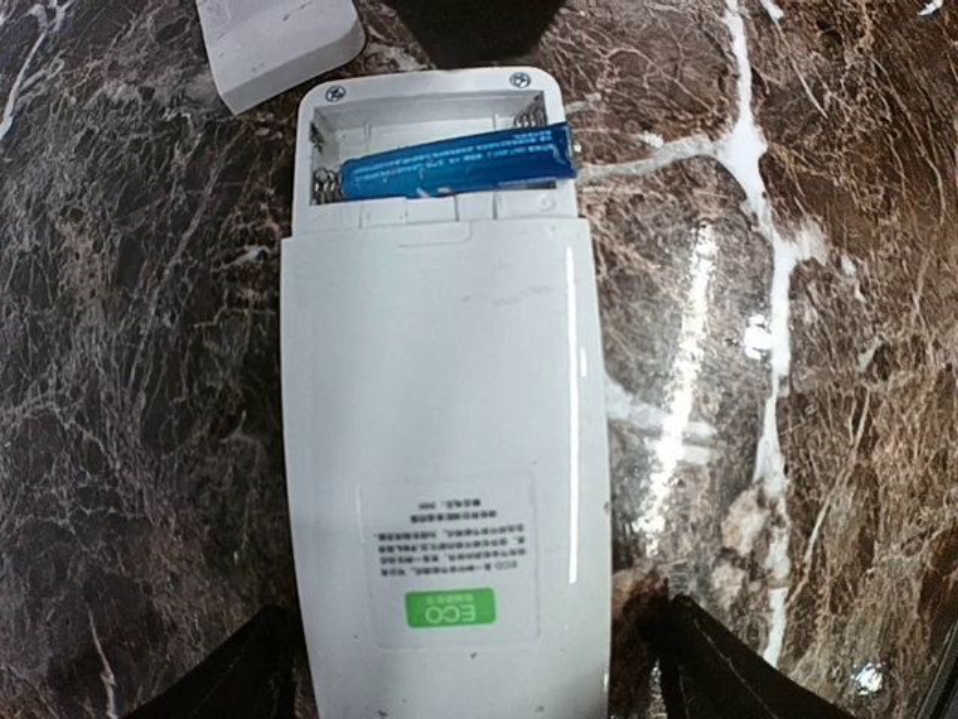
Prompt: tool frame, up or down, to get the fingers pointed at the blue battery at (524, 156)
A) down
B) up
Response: B) up

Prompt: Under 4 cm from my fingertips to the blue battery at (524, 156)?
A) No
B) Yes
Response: A) No

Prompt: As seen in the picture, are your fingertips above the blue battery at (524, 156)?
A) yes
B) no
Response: B) no

